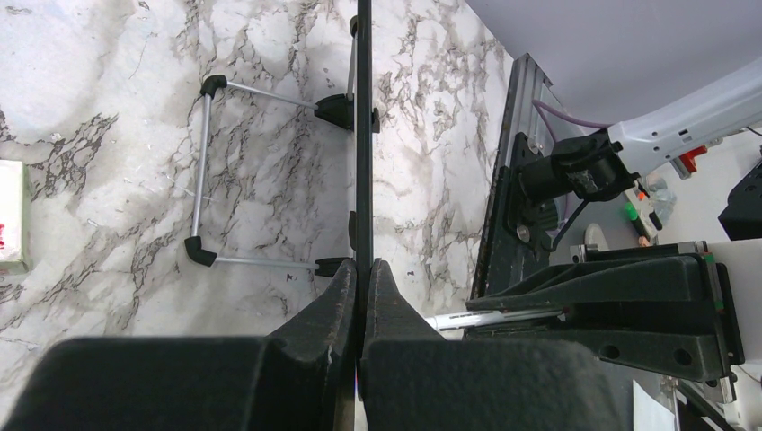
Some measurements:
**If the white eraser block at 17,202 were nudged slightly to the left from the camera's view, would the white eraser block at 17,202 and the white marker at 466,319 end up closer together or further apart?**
further apart

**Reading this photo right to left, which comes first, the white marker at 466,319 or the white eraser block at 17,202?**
the white marker

